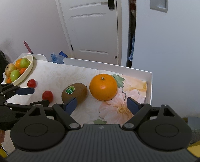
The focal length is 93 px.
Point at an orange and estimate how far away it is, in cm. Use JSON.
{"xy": [103, 86], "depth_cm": 18.3}
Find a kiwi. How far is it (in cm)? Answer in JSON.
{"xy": [74, 93], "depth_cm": 18.8}
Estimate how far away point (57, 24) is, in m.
1.071
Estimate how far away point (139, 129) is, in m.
0.050
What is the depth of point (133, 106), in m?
0.111
